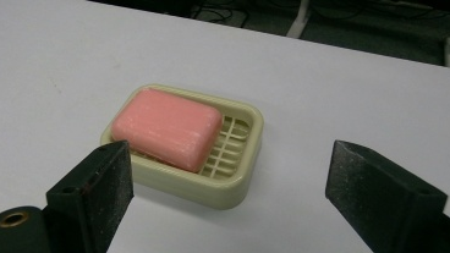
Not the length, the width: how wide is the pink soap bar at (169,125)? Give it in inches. 2.1 in.
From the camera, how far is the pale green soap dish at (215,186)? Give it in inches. 7.2 in.
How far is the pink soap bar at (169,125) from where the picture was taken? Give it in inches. 7.9 in.
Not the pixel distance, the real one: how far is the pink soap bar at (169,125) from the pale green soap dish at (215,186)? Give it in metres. 0.058 m.
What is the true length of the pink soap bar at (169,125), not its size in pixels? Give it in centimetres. 7.7 cm.
